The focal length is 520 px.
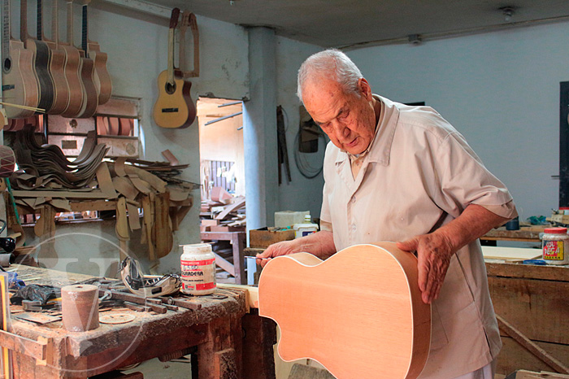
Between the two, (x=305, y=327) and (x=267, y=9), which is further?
(x=267, y=9)

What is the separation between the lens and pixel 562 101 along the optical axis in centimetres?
648

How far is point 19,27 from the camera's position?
441 cm

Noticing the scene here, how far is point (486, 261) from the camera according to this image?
10.9 feet

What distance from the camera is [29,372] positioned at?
1523mm

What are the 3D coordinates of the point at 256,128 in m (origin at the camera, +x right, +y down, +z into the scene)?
(-0.35, -0.77, 6.58)

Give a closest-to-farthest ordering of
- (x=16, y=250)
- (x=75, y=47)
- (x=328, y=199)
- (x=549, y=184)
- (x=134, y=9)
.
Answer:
(x=328, y=199) → (x=16, y=250) → (x=75, y=47) → (x=134, y=9) → (x=549, y=184)

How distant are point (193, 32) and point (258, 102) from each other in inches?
49.7

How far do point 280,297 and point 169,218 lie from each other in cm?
372

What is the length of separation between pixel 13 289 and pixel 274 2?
4431 mm

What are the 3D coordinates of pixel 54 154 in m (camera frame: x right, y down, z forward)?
(-1.94, -0.29, 4.41)

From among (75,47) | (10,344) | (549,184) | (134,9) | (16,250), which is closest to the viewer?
(10,344)

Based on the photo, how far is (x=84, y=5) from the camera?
471 centimetres

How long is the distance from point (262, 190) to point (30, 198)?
3.01 meters

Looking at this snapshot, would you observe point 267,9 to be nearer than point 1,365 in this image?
No

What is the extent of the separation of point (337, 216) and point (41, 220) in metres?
3.22

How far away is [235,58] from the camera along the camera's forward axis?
6.34m

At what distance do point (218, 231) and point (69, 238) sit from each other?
2.61 metres

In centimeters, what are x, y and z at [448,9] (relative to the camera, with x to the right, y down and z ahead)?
(192, -211, 614)

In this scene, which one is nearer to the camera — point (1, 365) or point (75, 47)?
point (1, 365)

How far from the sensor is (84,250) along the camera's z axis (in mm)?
4906

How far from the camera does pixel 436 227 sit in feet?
5.44

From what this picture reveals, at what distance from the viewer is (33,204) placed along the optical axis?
162 inches
